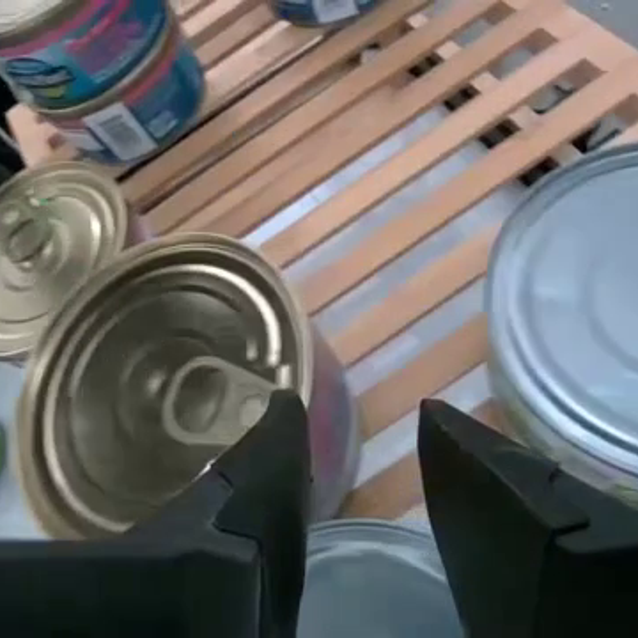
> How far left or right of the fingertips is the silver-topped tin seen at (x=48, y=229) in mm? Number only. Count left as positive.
114
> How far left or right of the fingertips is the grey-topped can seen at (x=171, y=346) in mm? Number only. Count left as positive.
48
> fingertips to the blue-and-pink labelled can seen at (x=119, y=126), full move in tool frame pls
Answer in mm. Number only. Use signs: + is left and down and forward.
(100, -47, 183)
